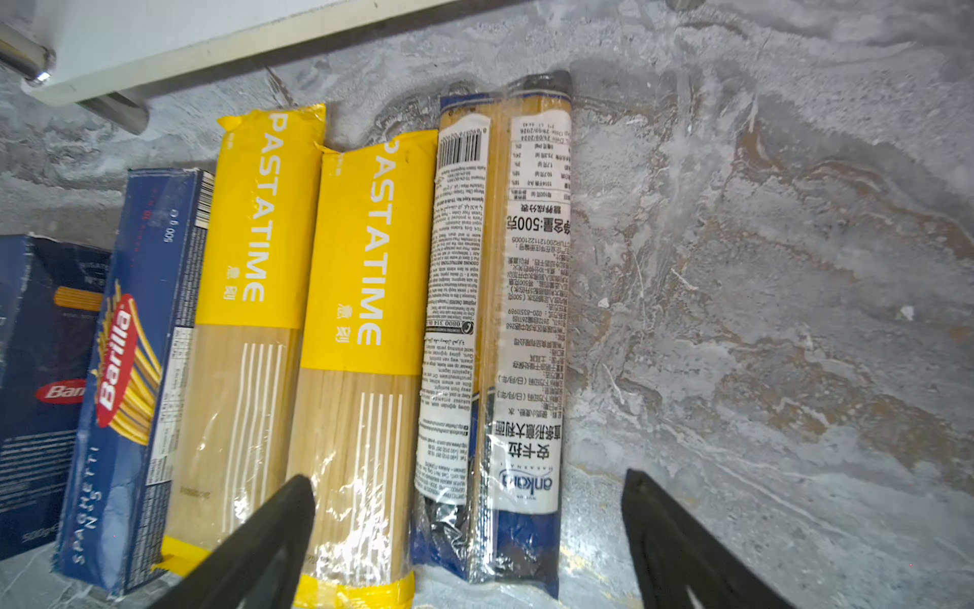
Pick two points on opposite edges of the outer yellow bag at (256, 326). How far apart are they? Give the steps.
Real size ≈ 7.5 cm
Opposite edges: (195, 319), (300, 331)
Size in pixels = √((300 − 195)² + (331 − 319)²) = 106 px
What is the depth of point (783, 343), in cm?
18.0
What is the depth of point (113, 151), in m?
0.321
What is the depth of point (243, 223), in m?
0.237
